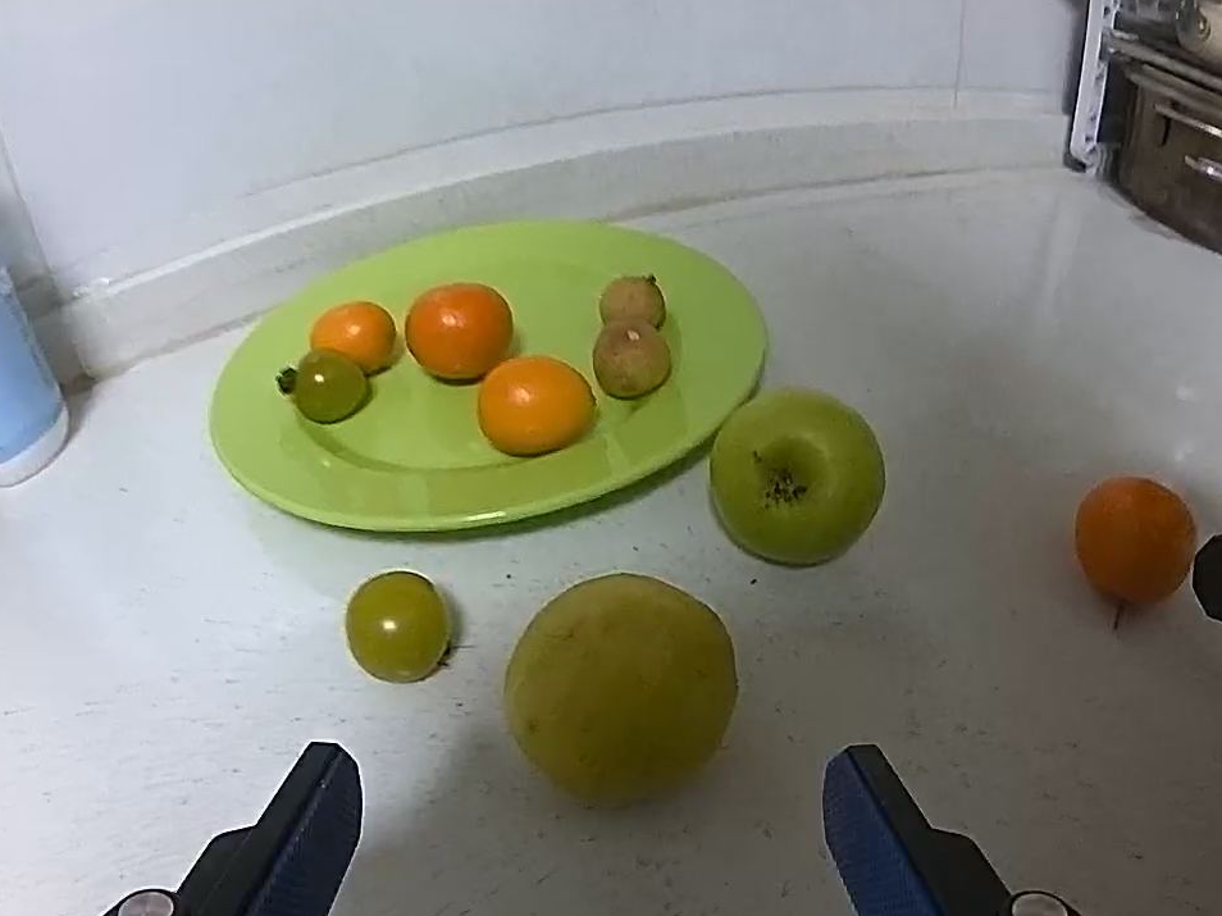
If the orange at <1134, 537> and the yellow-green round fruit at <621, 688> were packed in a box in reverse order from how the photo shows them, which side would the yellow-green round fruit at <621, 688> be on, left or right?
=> right
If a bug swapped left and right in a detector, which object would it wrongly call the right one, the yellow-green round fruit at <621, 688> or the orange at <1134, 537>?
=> the yellow-green round fruit
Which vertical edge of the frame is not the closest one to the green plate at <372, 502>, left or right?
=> right
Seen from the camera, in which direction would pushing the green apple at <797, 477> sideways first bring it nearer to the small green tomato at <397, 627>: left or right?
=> left
